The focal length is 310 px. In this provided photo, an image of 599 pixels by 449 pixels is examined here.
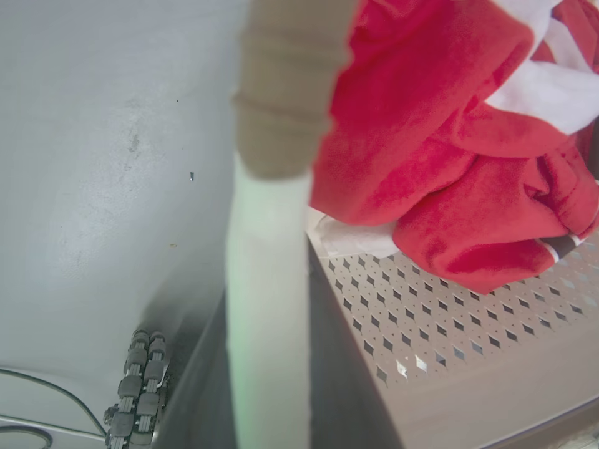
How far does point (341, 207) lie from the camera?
159 mm

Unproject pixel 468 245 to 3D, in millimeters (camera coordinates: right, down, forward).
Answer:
(100, 12, 184)

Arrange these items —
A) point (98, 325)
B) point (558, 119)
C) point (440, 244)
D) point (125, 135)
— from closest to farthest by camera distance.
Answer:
point (558, 119)
point (440, 244)
point (125, 135)
point (98, 325)

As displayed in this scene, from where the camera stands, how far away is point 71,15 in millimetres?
201

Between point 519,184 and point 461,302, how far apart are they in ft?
0.30

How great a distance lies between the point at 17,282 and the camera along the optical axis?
0.28 meters

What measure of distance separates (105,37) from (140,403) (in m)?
0.29

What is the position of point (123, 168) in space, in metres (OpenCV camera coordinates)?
(-0.152, -0.049, 0.256)

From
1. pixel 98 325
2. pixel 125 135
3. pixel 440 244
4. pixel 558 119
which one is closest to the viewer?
pixel 558 119

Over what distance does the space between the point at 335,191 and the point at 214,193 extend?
6.47 inches

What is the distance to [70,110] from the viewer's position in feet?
0.75

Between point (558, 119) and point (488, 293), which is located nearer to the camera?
point (558, 119)

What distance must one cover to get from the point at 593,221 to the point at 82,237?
39.0 centimetres

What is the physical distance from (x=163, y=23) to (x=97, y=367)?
0.37 meters

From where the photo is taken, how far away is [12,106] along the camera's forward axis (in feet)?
0.71

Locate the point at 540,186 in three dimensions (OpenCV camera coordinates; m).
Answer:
(0.131, -0.021, 0.168)

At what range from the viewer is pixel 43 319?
305mm

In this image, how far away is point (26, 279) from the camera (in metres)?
0.28

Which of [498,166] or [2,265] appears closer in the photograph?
[498,166]

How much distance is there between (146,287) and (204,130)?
0.18 metres

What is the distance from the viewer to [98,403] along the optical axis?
0.37 meters

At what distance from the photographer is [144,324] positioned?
0.34 meters

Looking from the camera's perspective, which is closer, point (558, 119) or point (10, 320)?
point (558, 119)
